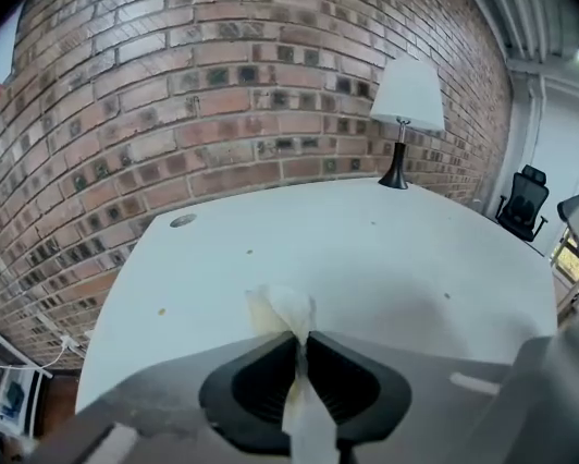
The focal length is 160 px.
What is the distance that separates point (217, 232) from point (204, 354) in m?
0.19

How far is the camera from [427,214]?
0.29 metres

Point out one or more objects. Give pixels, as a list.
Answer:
- lamp (405, 100)
- black office chair (526, 200)
- crumpled white tissue (282, 312)
- brick wall (214, 84)

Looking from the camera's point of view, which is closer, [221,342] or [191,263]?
[221,342]

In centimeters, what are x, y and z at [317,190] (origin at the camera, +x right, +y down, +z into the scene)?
(7.1, -10.9, 42.1)

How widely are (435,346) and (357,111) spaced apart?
58.3 cm

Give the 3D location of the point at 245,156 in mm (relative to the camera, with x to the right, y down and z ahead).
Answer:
(-110, -191, 395)

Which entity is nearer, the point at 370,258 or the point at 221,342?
the point at 221,342

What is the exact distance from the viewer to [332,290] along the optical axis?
0.490ft

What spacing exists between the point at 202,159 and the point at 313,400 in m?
0.47

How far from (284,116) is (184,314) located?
45.4 centimetres

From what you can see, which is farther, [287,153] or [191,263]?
[287,153]

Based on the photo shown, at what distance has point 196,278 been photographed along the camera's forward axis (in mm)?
172

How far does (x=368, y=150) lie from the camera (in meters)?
0.51

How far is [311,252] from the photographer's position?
20.3 centimetres

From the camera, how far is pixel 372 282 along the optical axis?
0.500ft

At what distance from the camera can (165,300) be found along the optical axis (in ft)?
0.47

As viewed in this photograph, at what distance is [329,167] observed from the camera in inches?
19.28
